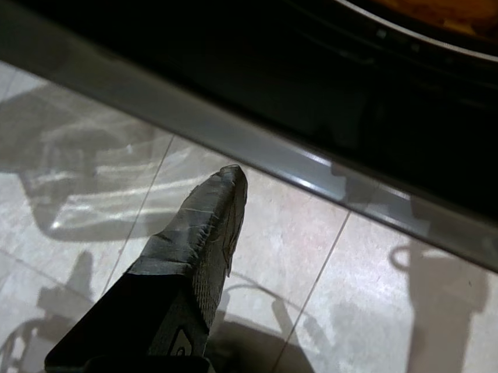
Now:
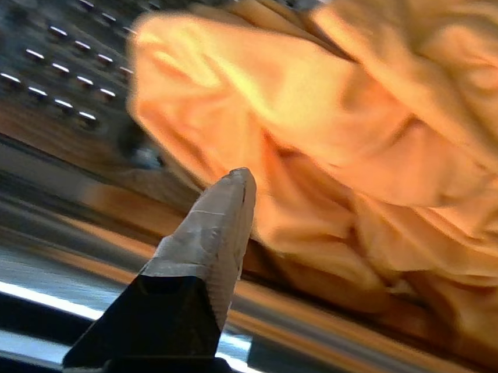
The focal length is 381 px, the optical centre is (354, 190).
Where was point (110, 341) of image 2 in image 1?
on the gripper
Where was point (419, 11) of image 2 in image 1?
out of view
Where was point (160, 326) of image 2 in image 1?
on the gripper
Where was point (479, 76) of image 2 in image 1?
out of view
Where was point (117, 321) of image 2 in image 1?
on the gripper
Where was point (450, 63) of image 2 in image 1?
out of view
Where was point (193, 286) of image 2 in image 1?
on the gripper
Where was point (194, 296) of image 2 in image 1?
on the gripper
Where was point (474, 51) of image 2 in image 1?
out of view
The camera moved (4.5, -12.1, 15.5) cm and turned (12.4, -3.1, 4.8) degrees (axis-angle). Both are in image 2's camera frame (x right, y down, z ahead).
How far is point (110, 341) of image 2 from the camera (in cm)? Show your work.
Match in image 1: it moves with the camera, so can't triangulate
Estimated depth ≈ 6.4 cm
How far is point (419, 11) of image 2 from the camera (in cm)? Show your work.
Match in image 1: out of view, so can't triangulate
Estimated depth ≈ 16.7 cm
